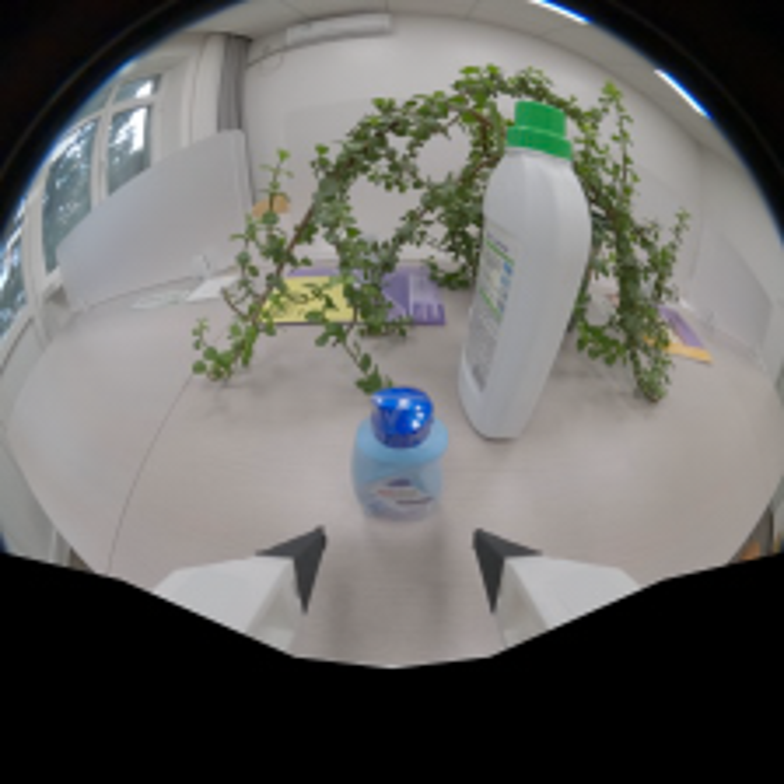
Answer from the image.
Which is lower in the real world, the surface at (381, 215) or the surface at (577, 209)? The surface at (381, 215)
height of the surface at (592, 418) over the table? 0.0 centimeters
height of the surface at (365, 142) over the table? 21.9 centimeters
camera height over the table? 20.8 centimeters
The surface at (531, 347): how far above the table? 10.0 centimeters
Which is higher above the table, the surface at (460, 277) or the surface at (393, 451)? The surface at (393, 451)
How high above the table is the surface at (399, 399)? 11.3 centimeters
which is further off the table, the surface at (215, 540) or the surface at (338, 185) The surface at (338, 185)
